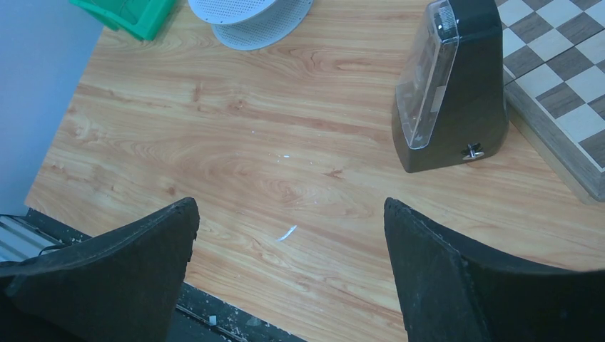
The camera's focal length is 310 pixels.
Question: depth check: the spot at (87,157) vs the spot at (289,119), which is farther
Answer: I think the spot at (87,157).

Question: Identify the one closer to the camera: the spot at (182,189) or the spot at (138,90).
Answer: That's the spot at (182,189).

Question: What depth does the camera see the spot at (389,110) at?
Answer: Depth: 39 centimeters.

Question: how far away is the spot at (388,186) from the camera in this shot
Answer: Its depth is about 37 centimeters.

